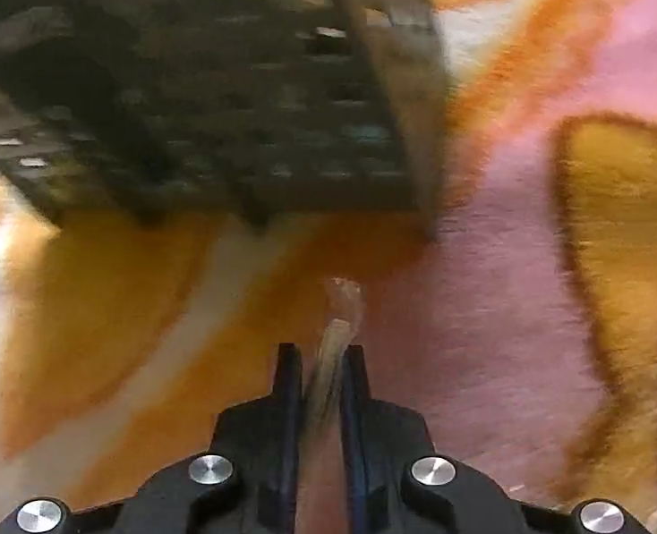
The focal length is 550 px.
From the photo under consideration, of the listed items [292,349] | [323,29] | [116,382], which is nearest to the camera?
[323,29]

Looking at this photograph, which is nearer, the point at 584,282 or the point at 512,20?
the point at 584,282

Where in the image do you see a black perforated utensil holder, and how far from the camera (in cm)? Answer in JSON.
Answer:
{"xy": [191, 17], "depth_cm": 10.3}

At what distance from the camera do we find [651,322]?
123 millimetres

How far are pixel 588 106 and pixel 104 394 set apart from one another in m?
0.185

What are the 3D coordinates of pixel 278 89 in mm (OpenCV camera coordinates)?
(-11, -40, 121)

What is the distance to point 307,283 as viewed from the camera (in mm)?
166

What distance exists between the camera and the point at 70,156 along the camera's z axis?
17.2 cm

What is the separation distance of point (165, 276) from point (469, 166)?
108 millimetres

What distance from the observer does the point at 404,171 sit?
0.139 m

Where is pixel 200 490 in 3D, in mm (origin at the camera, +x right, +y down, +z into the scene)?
(-19, 33, 75)

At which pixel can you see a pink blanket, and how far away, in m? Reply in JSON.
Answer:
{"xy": [636, 106], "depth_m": 0.146}

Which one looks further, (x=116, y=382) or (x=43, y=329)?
(x=43, y=329)

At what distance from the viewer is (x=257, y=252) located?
0.177 m

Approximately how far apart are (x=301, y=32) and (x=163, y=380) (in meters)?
0.117

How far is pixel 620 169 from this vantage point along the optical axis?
141 mm

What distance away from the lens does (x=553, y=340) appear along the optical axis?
13.2 cm

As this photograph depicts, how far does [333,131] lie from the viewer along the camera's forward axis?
0.132 m

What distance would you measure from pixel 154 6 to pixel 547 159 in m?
0.115
